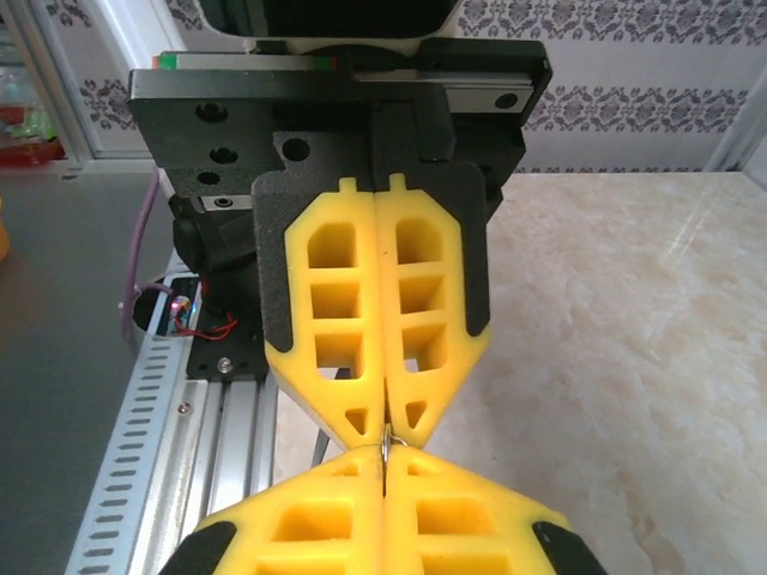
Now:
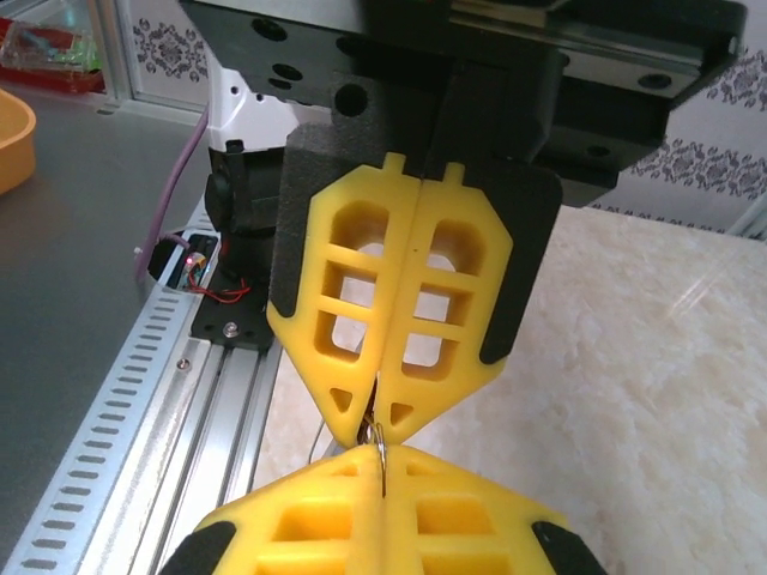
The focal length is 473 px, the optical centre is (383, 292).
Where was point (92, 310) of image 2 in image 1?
[88, 373]
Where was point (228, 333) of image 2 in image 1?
[223, 369]
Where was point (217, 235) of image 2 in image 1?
[196, 275]
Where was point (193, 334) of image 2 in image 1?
[189, 377]
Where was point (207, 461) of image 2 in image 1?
[224, 498]
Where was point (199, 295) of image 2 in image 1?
[189, 337]
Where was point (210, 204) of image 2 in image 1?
[181, 247]
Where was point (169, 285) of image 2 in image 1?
[159, 333]
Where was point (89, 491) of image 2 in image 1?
[112, 550]
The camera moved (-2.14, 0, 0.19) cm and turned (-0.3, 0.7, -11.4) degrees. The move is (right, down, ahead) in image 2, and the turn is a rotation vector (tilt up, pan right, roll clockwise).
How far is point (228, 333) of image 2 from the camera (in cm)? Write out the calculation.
Same point in image 1: (223, 369)
Lens distortion: small
With the camera's turn undone = (223, 369) rotated by (0.3, -0.7, 11.4) degrees = (205, 333)
Shift in x = 205 - 228 = -23 px
Pixels from centre = 205 - 383 = -178 px
Depth = (focal length * move right - pixels from centre * move ahead) / shift = (473 * (-2.14) - (-178) * 0.19) / (-23) = (-1012.22 - (-33.82)) / (-23) = -978.4 / (-23) = 42.5 cm
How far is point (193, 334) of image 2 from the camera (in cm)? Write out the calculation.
Same point in image 1: (189, 377)
Lens distortion: small
With the camera's turn undone = (189, 377) rotated by (0.3, -0.7, 11.4) degrees = (170, 334)
Shift in x = 170 - 193 = -23 px
Pixels from centre = 170 - 383 = -213 px
Depth = (focal length * move right - pixels from centre * move ahead) / shift = (473 * (-2.14) - (-213) * 0.19) / (-23) = (-1012.22 - (-40.47)) / (-23) = -971.75 / (-23) = 42.2 cm
